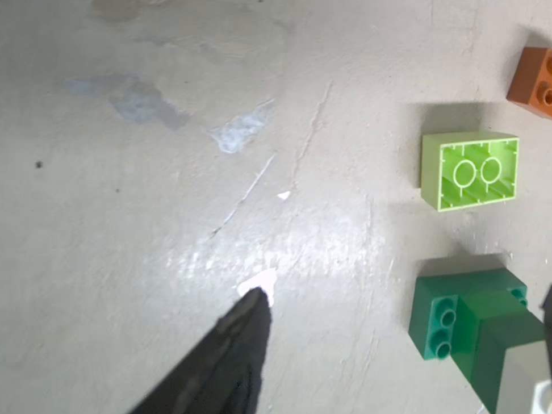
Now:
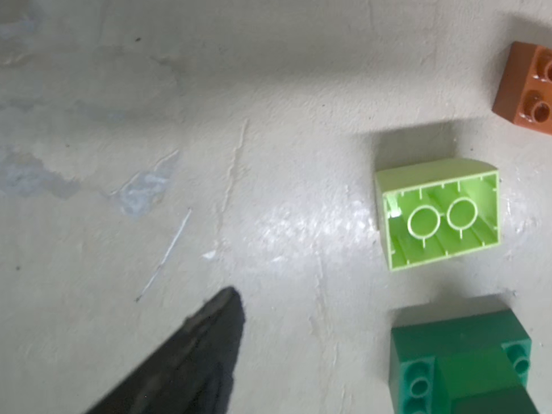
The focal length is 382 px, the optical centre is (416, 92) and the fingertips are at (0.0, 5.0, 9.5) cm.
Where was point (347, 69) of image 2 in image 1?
[410, 49]
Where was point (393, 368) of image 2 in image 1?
[418, 311]
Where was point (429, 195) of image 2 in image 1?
[470, 151]
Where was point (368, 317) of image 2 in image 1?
[400, 267]
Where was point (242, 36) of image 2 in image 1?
[339, 12]
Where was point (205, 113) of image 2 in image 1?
[301, 69]
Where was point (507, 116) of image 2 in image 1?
[521, 100]
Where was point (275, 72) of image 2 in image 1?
[358, 44]
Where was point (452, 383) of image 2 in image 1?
[474, 313]
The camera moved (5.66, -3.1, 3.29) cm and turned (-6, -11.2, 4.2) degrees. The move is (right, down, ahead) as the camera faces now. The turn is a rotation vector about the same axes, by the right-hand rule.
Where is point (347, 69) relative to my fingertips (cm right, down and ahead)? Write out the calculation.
In image 1: (410, 49)
Lens distortion: small
Corrected for the turn = (410, 49) rotated by (6, 11.2, -4.2) degrees = (481, 5)
Shift in x = 481 - 347 = 134 px
Pixels from centre = 481 - 416 = 65 px
Depth = (focal length * move right - pixels from centre * move ahead) / shift = (382 * 5.66 - 65 * 3.29) / 134 = (2162.12 - 213.85) / 134 = 1948.27 / 134 = 14.5 cm
Right of the camera = (x - centre x) * depth / focal length = (347 - 416) * 14.5 / 382 = -2.6 cm
Down from the camera = (y - centre y) * depth / focal length = (69 - 92) * 14.5 / 382 = -0.9 cm
Offset = (right, down, depth) - fingertips = (-2.6, -0.9, 14.5) - (0.0, 5.0, 9.5) = (-2.6, -5.9, 5.0) cm
Between the fingers? no
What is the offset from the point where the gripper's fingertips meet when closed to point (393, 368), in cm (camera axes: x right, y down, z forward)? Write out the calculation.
In image 1: (418, 311)
Lens distortion: small
Corrected for the turn = (418, 311) rotated by (6, 11.2, -4.2) degrees = (506, 262)
Shift in x = 506 - 393 = 113 px
Pixels from centre = 506 - 416 = 90 px
Depth = (focal length * move right - pixels from centre * move ahead) / shift = (382 * 5.66 - 90 * 3.29) / 113 = (2162.12 - 296.1) / 113 = 1866.02 / 113 = 16.5 cm
Right of the camera ≈ -1.0 cm
Down from the camera ≈ 11.2 cm
Offset = (right, down, depth) - fingertips = (-1.0, 11.2, 16.5) - (0.0, 5.0, 9.5) = (-1.0, 6.2, 7.0) cm
Between the fingers? no
